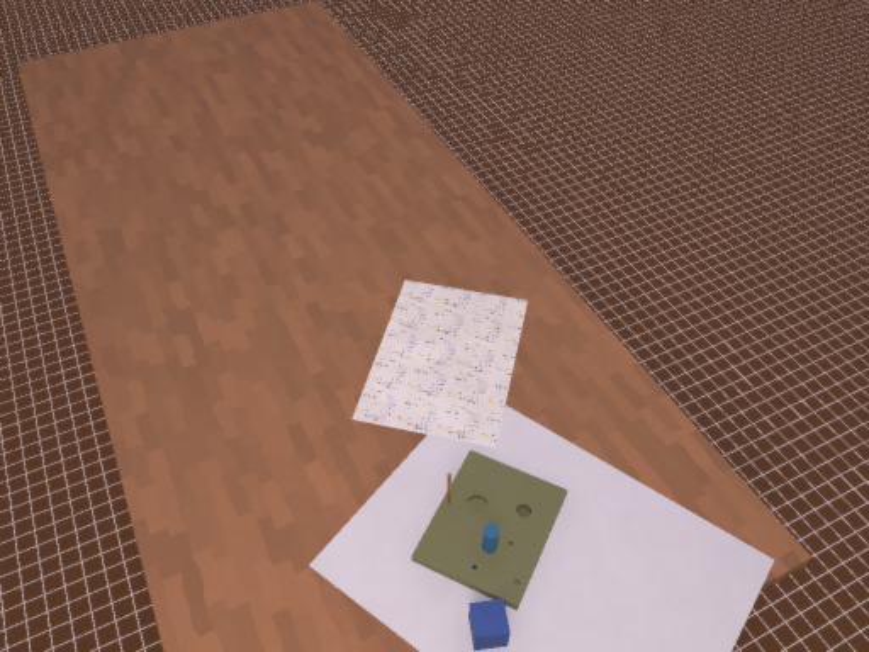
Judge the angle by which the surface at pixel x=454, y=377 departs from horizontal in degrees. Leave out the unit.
0
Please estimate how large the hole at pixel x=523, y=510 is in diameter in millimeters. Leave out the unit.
19
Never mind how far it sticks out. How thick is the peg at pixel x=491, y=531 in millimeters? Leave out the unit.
19
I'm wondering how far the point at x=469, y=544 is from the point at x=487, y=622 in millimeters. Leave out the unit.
112
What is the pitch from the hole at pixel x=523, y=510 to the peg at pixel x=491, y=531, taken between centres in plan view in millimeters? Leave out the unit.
68
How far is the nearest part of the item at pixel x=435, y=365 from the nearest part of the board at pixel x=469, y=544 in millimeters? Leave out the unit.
19
